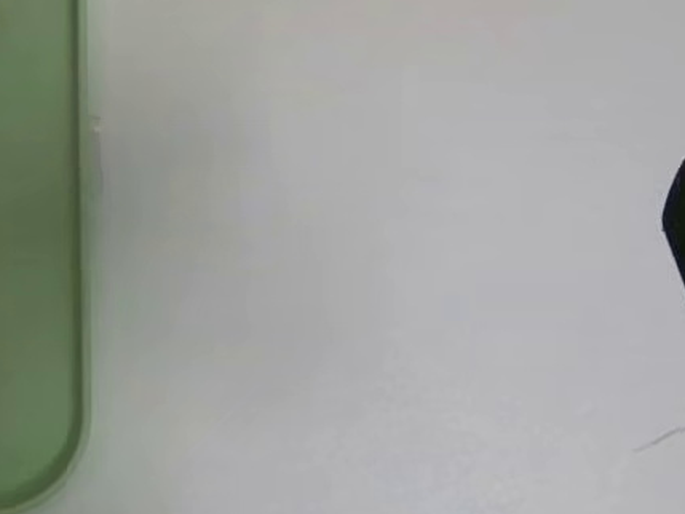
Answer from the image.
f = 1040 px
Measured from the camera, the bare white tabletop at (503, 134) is 38.8 centimetres away.
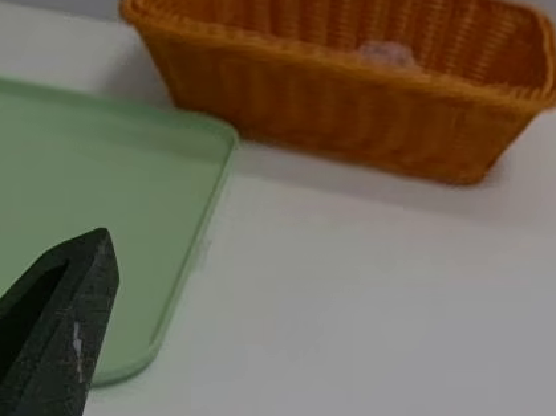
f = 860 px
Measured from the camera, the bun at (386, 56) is 59.7 centimetres away.
